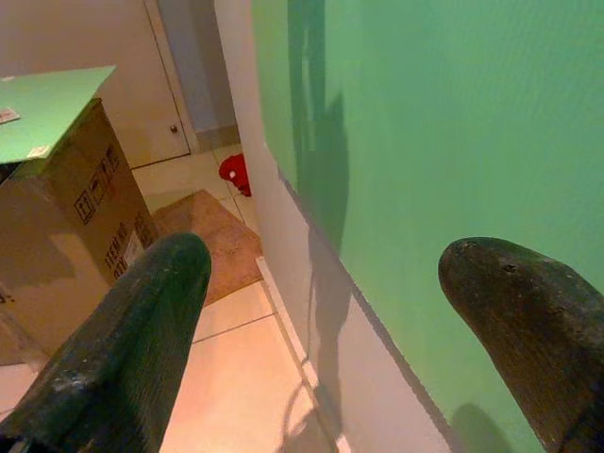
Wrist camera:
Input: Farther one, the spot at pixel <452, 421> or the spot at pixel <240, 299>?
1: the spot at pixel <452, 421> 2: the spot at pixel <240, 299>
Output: 2
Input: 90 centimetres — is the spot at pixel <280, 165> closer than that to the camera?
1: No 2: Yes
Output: 2
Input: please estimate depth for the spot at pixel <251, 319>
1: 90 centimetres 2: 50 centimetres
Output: 1
